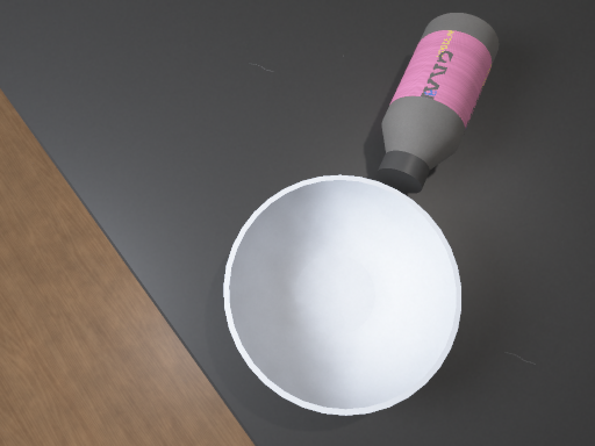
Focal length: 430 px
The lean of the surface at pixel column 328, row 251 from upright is 85 degrees.
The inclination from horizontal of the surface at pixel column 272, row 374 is 70 degrees.
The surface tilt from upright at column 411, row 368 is 23 degrees.
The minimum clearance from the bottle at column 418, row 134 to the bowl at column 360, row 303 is 15 millimeters.
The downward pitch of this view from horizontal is 75 degrees.
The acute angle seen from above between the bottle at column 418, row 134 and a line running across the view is 65 degrees.
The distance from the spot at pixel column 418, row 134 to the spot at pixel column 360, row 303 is 111 millimeters.
